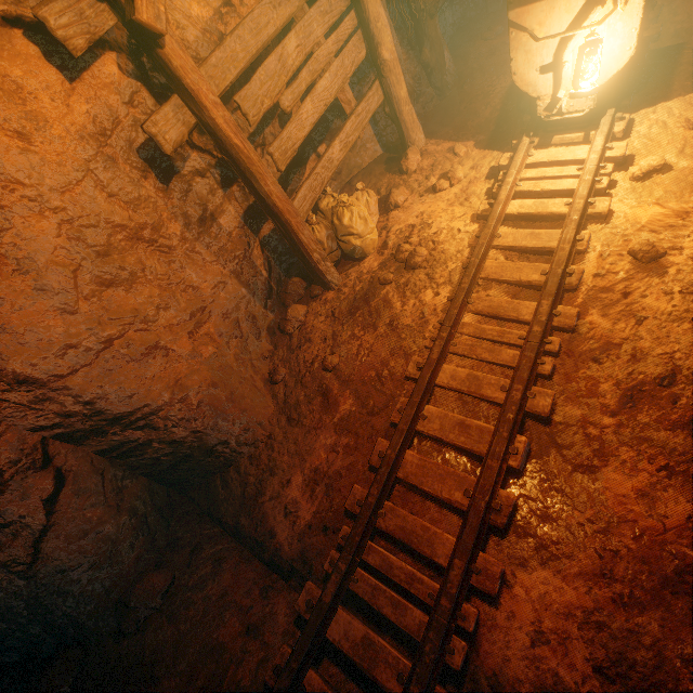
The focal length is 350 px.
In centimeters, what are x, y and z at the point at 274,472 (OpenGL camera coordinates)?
(-69, -121, -332)

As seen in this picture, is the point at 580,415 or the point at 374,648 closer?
the point at 374,648

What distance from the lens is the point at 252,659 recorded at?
8.17 feet

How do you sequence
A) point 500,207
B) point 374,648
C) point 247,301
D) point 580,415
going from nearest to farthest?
point 374,648 → point 580,415 → point 500,207 → point 247,301

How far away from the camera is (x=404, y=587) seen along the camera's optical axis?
235 cm

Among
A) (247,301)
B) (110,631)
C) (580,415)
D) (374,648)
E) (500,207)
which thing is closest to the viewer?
(374,648)

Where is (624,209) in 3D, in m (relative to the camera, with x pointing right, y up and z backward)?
(2.57, 1.27, -3.21)

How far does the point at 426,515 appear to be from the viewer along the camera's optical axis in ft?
8.57

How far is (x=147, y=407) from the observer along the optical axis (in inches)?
117

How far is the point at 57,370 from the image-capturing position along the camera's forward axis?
8.20ft

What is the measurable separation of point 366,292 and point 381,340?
71cm

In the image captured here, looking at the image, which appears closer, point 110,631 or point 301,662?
point 301,662

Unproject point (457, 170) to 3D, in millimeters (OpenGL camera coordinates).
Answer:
(1409, 2234, -4398)

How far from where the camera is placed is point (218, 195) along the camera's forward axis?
3.62m

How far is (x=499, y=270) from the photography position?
10.9ft

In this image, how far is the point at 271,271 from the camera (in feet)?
14.8

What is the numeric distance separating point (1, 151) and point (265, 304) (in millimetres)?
2551

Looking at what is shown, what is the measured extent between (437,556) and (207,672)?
188 centimetres

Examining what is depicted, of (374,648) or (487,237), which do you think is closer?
(374,648)

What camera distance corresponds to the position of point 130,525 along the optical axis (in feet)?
10.2

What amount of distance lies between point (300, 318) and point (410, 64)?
414cm

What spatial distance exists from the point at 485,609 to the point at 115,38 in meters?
4.71

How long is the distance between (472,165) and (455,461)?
3784mm
